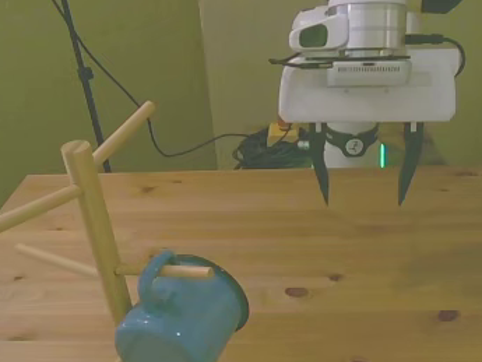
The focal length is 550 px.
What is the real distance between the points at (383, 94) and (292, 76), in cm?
10.5
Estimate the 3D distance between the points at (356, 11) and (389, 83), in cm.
8.8
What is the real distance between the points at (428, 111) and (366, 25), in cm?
11.9
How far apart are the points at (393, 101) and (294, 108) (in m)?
0.113
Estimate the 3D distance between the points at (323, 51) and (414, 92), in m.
0.113
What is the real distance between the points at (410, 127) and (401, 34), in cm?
10.5
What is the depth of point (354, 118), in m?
0.633
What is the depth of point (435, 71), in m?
0.609
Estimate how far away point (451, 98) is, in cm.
61.3
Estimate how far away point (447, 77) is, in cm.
60.8
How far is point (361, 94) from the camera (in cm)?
62.5
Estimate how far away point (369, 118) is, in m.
0.631
